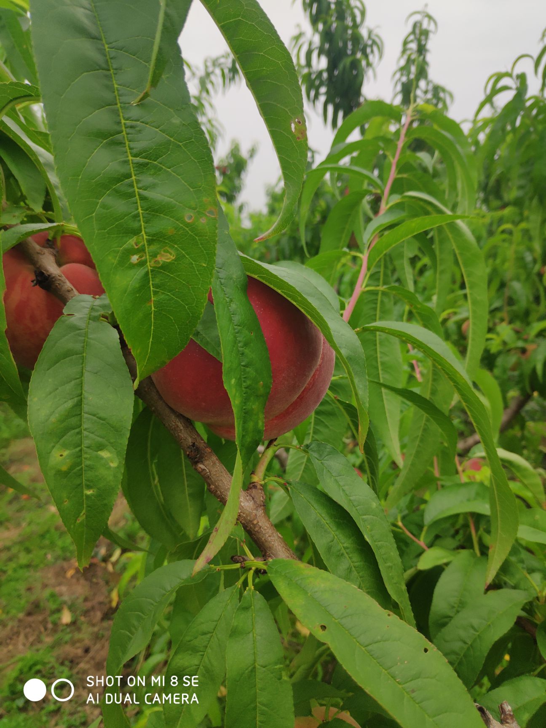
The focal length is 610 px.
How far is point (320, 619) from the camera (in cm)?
22.0
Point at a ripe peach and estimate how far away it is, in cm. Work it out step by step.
Pixel: (286, 365)
Edge pixels: (167, 402), (327, 343)
Size in the image = sqrt((327 - 167)**2 + (402 - 343)**2) = 171 px
Real size ~ 7.1 cm
Distance = focal length * real size / size in the image = 610 * 7.1 / 171 = 25.3 cm
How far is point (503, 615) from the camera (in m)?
0.339
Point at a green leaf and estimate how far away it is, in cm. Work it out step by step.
Pixel: (81, 418)
Edge pixels: (81, 295), (81, 566)
Size in the image = 566 - 295 = 271 px
Real size ~ 10.0 cm
Distance = focal length * real size / size in the image = 610 * 10.0 / 271 = 22.5 cm
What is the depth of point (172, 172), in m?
0.179
